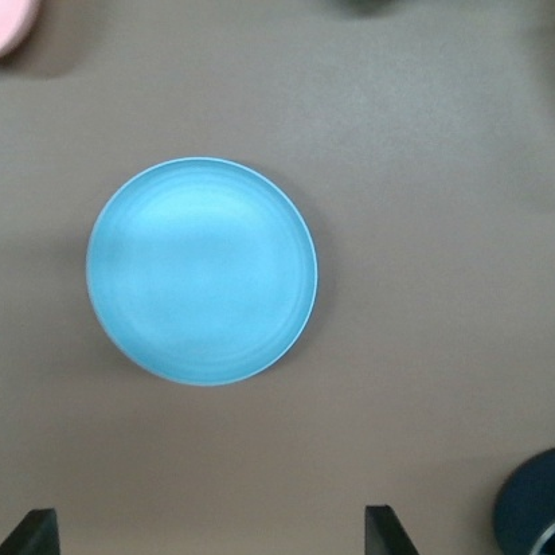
Query: If the end effector wanted to touch the blue plate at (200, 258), how should it shift along each of its own axes? Use cm. Roughly is fine. Answer in JSON. Positive means left and down and forward.
Result: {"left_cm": 3, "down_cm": -8, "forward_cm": 31}
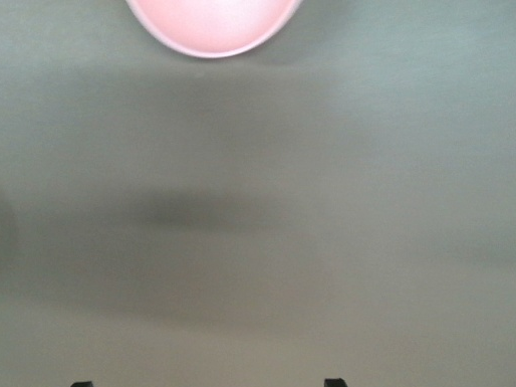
Query: If the end effector wanted to touch the pale pink plate at (211, 29), how should it shift along each of its own axes? Use cm. Roughly is fine. Answer in JSON. Count left and down and forward as positive.
Result: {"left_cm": 1, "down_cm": -21, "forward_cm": 18}
